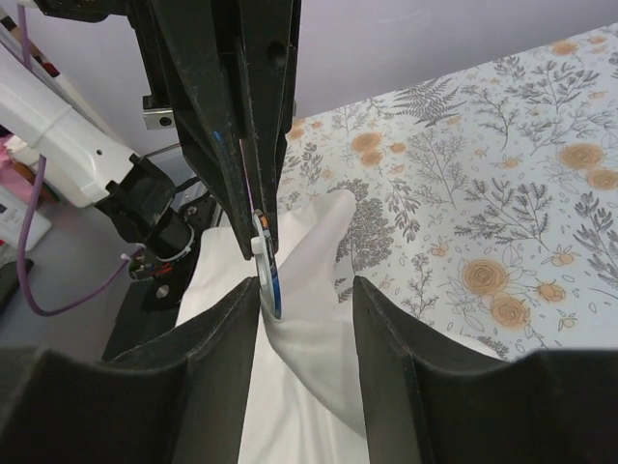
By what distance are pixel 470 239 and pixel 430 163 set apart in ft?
0.432

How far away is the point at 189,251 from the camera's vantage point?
21.19 inches

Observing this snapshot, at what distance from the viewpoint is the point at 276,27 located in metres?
0.144

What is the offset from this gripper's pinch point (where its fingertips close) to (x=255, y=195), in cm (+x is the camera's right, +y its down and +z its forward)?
(-2.1, -3.6, 0.6)

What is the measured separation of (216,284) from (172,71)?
349 mm

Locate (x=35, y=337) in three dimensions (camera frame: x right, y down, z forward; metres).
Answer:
(-0.411, 0.152, 0.562)

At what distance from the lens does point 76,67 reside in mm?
680

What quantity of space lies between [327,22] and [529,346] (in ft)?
1.789

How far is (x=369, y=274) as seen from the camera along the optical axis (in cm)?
40.7

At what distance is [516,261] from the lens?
0.353 metres

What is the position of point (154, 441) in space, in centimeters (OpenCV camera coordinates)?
(-2.3, 3.1, 5.6)

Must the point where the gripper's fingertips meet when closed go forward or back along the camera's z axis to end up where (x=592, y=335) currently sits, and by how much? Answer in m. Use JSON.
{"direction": "forward", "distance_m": 0.142}

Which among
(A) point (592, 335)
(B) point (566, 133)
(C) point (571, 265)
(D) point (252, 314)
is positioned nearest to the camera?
(D) point (252, 314)

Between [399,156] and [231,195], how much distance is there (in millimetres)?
399

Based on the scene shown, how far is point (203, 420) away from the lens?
0.071 meters

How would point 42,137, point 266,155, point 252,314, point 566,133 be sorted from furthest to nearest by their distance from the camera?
1. point 566,133
2. point 42,137
3. point 266,155
4. point 252,314

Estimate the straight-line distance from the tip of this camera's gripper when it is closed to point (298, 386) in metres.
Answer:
0.234

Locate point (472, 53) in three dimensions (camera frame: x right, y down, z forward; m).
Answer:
(0.269, -0.300, 0.619)

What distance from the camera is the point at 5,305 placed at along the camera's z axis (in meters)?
0.645

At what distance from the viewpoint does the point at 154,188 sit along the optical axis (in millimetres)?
467

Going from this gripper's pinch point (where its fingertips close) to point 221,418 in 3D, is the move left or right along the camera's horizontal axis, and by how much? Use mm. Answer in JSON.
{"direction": "left", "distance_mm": 18}

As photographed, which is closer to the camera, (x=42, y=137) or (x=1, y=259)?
(x=42, y=137)

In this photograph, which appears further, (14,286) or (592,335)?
(14,286)

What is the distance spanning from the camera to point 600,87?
1.485 ft

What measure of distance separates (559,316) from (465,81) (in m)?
0.390

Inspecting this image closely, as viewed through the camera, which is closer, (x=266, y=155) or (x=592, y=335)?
(x=266, y=155)

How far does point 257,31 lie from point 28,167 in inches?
29.11
